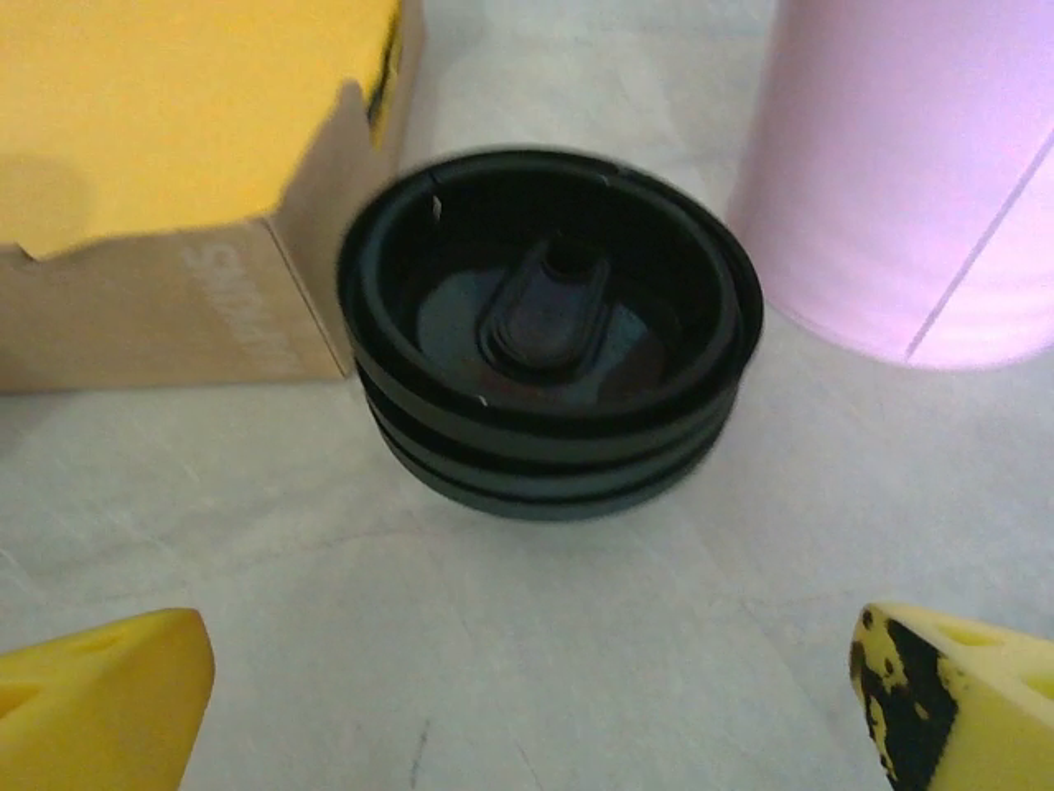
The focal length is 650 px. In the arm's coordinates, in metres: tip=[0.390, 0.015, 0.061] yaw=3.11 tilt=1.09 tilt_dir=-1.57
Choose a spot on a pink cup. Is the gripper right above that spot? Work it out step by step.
Pink cup: pixel (891, 215)
Spot straight below the gripper: (545, 712)
Error right in the image: about 0.083 m
Error up in the image: about 0.093 m
Image right, in the arm's axes = (cos(yaw), sin(yaw)) = (cos(3.11), sin(3.11)) = (-1.000, 0.032)
Image up, in the arm's axes = (-sin(yaw), cos(yaw)) = (-0.032, -1.000)
Move = error right * image right + error up * image up = 0.083 * (-1.000, 0.032) + 0.093 * (-0.032, -1.000) = (-0.086, -0.090) m
Target = tip + move = (0.390, 0.015) + (-0.086, -0.090) = (0.304, -0.075) m
Distance to move = sqrt((-0.086)^2 + (-0.090)^2) = 0.124 m
Lined up (within 0.02 m)? 0.124 >= 0.02, so no
